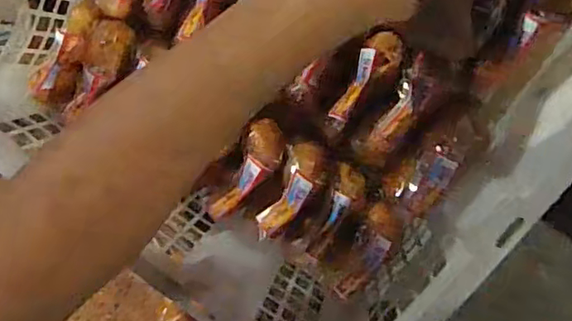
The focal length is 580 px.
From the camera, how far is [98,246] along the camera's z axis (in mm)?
272

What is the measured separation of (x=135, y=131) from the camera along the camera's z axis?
10.17 inches

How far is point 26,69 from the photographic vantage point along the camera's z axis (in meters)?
0.410

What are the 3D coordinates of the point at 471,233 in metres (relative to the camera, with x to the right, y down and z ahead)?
(0.106, 0.042, 0.340)

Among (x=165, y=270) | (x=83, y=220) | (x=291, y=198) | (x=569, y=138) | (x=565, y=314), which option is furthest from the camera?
(x=565, y=314)

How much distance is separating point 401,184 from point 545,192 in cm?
10.0

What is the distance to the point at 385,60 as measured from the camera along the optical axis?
39.6cm

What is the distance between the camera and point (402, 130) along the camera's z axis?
376 mm

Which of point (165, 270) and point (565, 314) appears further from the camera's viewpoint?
point (565, 314)

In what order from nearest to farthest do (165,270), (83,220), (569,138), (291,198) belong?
(83,220)
(569,138)
(165,270)
(291,198)

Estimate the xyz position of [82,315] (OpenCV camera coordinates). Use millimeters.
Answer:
(-237, 180, 650)

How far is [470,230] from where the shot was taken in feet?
1.117

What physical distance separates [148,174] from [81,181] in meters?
0.030

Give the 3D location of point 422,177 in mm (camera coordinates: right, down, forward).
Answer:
(90, 11, 392)

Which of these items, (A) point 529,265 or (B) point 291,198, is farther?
(A) point 529,265

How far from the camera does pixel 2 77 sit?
1.298ft

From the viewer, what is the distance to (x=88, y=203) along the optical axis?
256 mm

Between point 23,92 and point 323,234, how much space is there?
243 mm

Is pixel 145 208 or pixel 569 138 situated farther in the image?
pixel 569 138

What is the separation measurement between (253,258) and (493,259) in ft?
0.511

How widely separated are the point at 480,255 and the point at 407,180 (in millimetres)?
82

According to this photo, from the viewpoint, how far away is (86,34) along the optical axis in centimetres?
41.2

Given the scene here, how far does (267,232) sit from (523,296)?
1406mm
